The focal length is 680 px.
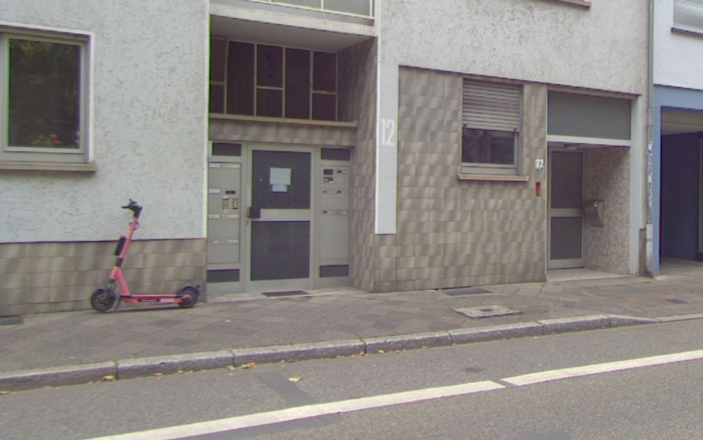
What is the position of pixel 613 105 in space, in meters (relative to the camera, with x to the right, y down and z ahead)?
(4.74, -1.98, 11.84)

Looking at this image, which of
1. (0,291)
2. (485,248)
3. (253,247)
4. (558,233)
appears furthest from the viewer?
(558,233)

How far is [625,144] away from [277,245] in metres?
6.35

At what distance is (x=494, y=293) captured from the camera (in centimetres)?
929

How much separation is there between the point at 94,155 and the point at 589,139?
27.6 feet

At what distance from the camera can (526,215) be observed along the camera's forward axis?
1077cm

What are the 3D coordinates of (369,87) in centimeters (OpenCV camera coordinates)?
(28, -181, 970)

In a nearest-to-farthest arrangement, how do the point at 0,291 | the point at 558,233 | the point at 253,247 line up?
1. the point at 0,291
2. the point at 253,247
3. the point at 558,233

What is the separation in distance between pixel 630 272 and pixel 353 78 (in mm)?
5822

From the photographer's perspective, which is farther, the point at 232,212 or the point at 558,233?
the point at 558,233

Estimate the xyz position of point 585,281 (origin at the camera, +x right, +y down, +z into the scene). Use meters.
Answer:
(3.75, 0.95, 10.64)

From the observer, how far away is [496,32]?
10.3 metres

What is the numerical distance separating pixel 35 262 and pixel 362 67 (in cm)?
477

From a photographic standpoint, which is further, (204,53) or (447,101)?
(447,101)

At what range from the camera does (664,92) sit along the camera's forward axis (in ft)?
39.1

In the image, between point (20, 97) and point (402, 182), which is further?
point (20, 97)

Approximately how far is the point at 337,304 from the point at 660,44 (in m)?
7.84

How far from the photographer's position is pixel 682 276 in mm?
11340

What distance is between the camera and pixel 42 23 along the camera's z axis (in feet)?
26.0

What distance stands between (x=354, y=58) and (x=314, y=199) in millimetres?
2070

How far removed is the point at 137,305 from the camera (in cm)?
823

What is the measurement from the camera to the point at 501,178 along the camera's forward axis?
34.6ft

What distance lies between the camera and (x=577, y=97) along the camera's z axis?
1127 centimetres
